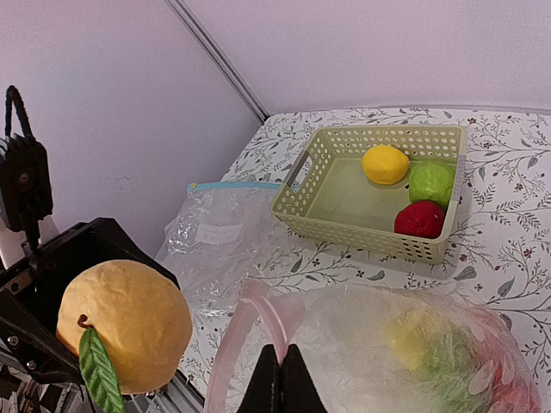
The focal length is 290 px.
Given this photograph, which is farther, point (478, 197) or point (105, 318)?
point (478, 197)

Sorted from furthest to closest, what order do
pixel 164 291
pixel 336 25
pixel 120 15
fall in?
pixel 120 15 > pixel 336 25 > pixel 164 291

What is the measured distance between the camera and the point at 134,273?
12.9 cm

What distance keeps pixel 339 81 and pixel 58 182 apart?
71.3 centimetres

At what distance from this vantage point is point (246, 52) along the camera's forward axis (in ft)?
2.42

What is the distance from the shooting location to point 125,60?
0.61 meters

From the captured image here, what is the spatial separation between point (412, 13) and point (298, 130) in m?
0.42

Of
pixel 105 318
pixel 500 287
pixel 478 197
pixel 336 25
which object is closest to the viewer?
pixel 105 318

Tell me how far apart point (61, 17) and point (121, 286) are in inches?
29.19

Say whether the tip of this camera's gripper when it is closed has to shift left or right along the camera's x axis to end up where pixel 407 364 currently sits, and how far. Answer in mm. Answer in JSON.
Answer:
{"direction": "right", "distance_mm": 155}

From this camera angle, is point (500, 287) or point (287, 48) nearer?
point (500, 287)

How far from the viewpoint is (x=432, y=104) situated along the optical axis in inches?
21.77

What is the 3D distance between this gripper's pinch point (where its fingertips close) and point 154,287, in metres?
0.07

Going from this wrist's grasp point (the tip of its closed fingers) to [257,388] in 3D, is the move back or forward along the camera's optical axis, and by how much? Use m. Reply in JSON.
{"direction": "back", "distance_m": 0.027}

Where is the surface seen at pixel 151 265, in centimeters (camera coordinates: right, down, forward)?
(-7.8, 3.7, 16.7)

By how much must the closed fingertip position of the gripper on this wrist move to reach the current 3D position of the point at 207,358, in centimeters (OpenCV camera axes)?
(-12.5, 22.3, 37.5)

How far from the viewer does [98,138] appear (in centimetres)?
60.8

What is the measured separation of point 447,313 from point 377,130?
12.62 inches

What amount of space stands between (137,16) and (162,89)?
0.726 feet

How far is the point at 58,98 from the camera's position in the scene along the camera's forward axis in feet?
1.70

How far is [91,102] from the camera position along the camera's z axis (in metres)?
0.58

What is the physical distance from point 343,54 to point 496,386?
662 millimetres

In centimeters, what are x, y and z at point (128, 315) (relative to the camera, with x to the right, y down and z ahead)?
(-6.6, 4.9, 11.3)

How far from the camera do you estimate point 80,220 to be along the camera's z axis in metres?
0.60

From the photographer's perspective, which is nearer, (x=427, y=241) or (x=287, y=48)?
(x=427, y=241)

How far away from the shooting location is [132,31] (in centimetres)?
60.9

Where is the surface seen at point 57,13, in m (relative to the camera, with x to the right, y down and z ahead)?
(-0.523, -0.456, 0.455)
